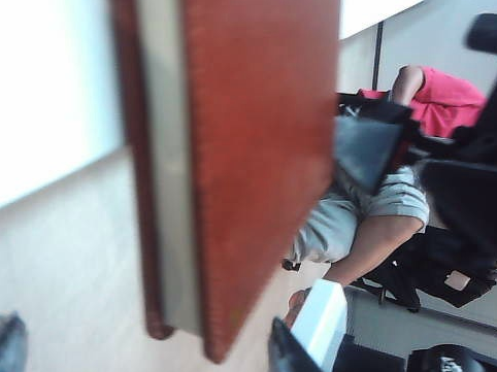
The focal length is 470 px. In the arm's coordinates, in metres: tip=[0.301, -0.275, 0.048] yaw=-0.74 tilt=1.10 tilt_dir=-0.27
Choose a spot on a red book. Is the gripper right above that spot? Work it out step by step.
Red book: pixel (263, 104)
Going straight down, the gripper lands at: (69, 310)
Gap right in the picture ≈ 0.050 m
Gap up in the picture ≈ 0.047 m
Picture right, in the arm's axes = (cos(yaw), sin(yaw)) = (cos(-0.74), sin(-0.74)) = (0.738, -0.674)
Picture up, in the arm's axes = (-sin(yaw), cos(yaw)) = (0.674, 0.738)
Move = gap right · picture right + gap up · picture up = 0.050 · (0.738, -0.674) + 0.047 · (0.674, 0.738) = (0.069, 0.001) m
Goal = tip + move = (0.301, -0.275) + (0.069, 0.001) = (0.370, -0.274) m
Distance to move = √(0.069² + 0.001²) = 0.069 m
Lined up (within 0.02 m)? 0.069 ≥ 0.02, so no
